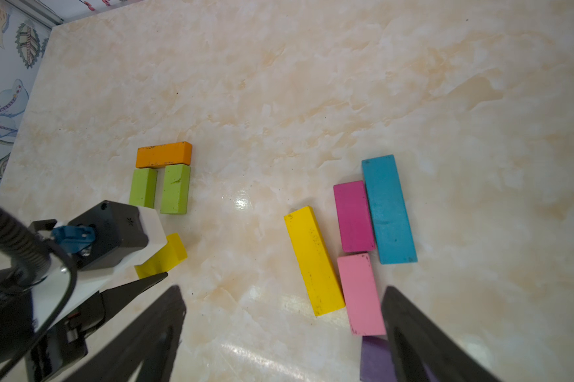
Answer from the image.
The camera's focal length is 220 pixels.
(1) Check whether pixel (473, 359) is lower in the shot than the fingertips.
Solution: yep
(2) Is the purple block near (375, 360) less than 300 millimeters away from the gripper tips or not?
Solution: yep
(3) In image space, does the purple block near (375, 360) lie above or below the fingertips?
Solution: below
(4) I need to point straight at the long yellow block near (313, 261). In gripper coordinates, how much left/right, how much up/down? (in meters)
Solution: right by 0.025 meters and down by 0.075 meters
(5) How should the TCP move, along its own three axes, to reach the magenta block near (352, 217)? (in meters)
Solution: right by 0.062 meters, down by 0.037 meters and forward by 0.111 meters
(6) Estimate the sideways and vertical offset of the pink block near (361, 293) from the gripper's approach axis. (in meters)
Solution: right by 0.065 meters and down by 0.083 meters
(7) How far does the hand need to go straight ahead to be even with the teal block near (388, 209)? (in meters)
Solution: 0.107 meters
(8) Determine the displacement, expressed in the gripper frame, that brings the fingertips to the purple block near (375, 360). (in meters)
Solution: right by 0.072 meters, down by 0.119 meters and forward by 0.038 meters
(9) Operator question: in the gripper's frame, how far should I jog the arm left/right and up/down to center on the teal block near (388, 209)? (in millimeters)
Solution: right by 92 millimeters and down by 26 millimeters
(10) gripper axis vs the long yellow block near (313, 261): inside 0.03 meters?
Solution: nope
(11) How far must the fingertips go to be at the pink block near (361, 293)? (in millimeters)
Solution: 127 millimeters
